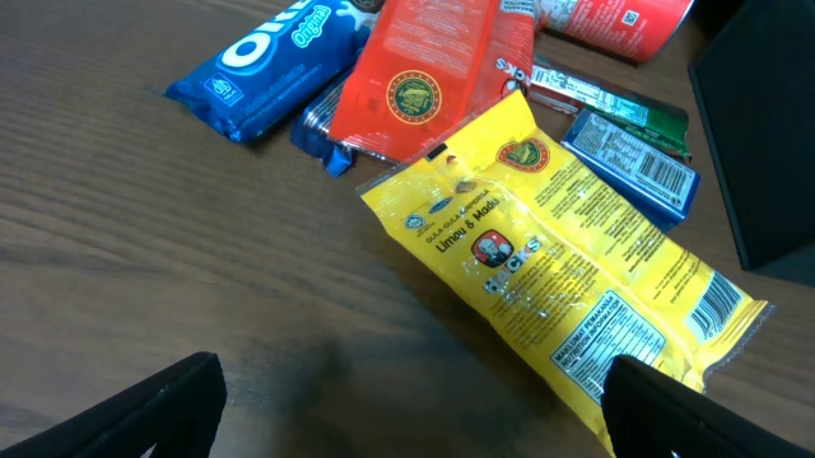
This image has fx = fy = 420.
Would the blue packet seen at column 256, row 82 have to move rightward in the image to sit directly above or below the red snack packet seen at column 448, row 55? Yes
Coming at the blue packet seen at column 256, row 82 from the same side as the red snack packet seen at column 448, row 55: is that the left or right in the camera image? Right
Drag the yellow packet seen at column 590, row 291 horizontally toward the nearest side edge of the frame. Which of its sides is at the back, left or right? Left
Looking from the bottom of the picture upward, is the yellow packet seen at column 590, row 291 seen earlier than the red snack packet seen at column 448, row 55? Yes
